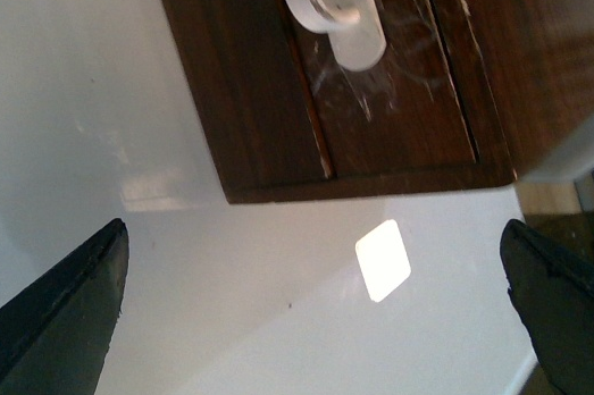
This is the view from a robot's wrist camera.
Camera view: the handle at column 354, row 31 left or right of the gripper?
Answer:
right
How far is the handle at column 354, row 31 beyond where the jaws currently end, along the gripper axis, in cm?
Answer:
12.5
